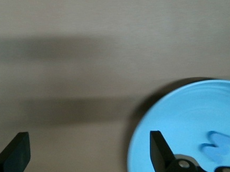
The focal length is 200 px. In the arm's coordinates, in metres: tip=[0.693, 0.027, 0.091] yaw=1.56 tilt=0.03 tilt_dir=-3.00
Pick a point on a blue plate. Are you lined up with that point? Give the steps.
Blue plate: at (186, 127)
Where the gripper would land: (94, 100)
Offset right in the picture ~ 0.116 m
Offset up in the picture ~ -0.036 m
Picture right, in the arm's axes = (cos(yaw), sin(yaw)) = (cos(1.56), sin(1.56)) = (0.011, 1.000)
Picture up, in the arm's axes = (-sin(yaw), cos(yaw)) = (-1.000, 0.011)
Move = offset right * picture right + offset up * picture up = 0.116 * (0.011, 1.000) + (-0.036) * (-1.000, 0.011) = (0.037, 0.116) m
Target = tip + move = (0.693, 0.027) + (0.037, 0.116) = (0.730, 0.143) m
Distance to move = sqrt(0.037**2 + 0.116**2) = 0.122 m
Lined up (within 0.02 m)? 0.122 >= 0.02, so no
